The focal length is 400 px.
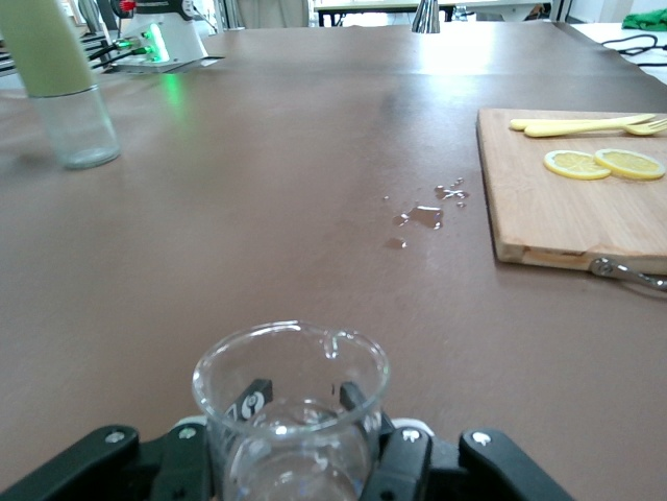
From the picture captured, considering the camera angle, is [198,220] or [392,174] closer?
[198,220]

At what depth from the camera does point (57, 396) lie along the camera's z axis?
21.6 cm

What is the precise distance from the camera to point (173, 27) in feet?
3.012

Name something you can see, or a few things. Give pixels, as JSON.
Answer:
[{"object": "beaker", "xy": [293, 401]}]

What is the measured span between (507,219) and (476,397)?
6.05 inches

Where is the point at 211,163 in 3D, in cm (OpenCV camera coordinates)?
(-14.6, -10.4, 47.1)

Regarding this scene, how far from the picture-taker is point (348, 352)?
0.195m

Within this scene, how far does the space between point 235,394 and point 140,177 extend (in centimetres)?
37.1

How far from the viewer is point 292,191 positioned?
1.320 feet

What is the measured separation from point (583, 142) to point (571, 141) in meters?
0.011

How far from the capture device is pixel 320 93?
70.5 cm

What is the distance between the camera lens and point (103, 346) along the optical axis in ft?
0.802

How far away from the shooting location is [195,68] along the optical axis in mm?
946

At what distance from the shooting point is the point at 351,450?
113 mm

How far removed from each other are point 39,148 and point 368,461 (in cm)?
62.6

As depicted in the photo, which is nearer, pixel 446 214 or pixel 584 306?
pixel 584 306

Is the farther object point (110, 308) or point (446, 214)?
point (446, 214)

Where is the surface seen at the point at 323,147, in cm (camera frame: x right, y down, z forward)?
(-1.5, -12.8, 49.5)
